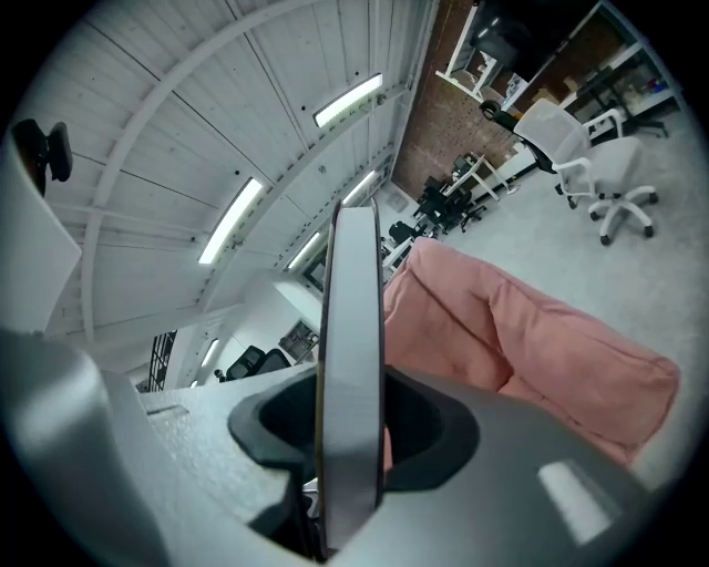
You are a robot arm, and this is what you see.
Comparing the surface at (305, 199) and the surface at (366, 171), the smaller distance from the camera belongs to the surface at (305, 199).
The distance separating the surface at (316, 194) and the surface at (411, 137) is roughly 2.92 metres.
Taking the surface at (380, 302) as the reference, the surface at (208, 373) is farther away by 3.51 metres.
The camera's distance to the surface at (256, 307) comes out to 3.88 metres.
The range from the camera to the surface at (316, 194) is 3.54 metres.
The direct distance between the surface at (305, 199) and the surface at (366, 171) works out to 2.17 metres.
